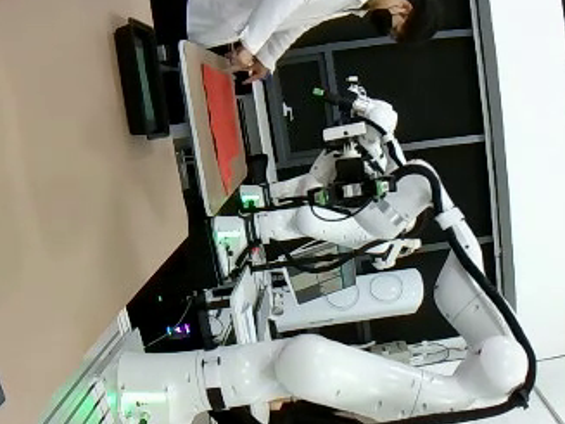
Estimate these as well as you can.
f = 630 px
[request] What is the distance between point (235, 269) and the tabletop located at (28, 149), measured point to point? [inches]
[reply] 70.2
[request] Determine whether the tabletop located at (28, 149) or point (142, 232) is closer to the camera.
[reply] tabletop located at (28, 149)
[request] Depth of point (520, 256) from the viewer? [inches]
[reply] 196.4
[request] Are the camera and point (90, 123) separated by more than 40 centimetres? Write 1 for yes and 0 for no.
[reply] 1
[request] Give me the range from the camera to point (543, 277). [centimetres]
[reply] 501.6
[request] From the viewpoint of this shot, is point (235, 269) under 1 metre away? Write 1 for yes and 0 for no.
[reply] 0
